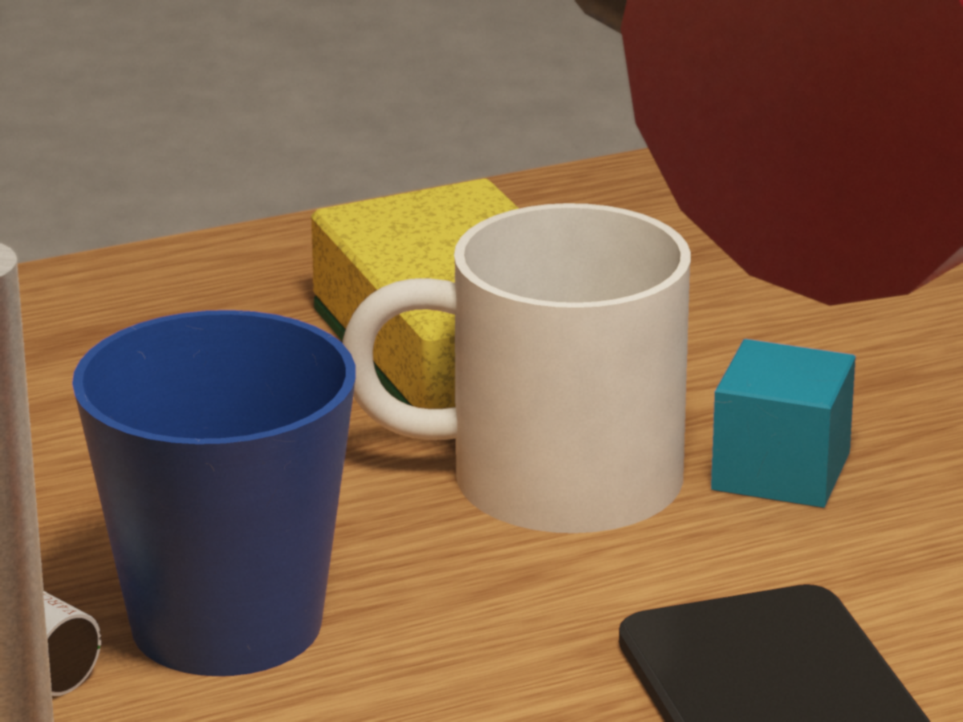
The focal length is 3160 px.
Guess how far the mug at x=552, y=371 is from the lens. No need to be exact.
about 984 mm

If you measured from the camera, how much farther would pixel x=538, y=233 be than the cup at x=219, y=504? No need to be exact.
about 139 mm

Guess how far the block at x=782, y=423 is from the lens. No need to be exact.
about 1014 mm

